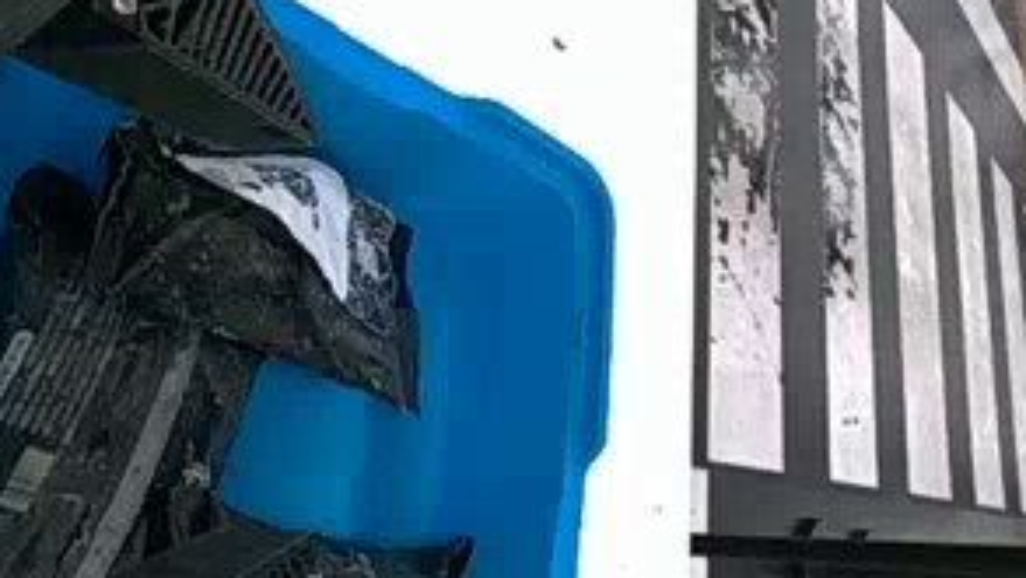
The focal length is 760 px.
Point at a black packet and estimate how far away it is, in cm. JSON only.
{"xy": [204, 260], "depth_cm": 20.8}
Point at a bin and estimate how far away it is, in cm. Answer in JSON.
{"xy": [348, 467], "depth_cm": 29.6}
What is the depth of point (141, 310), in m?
0.204
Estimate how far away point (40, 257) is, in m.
0.187
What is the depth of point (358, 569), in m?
0.245
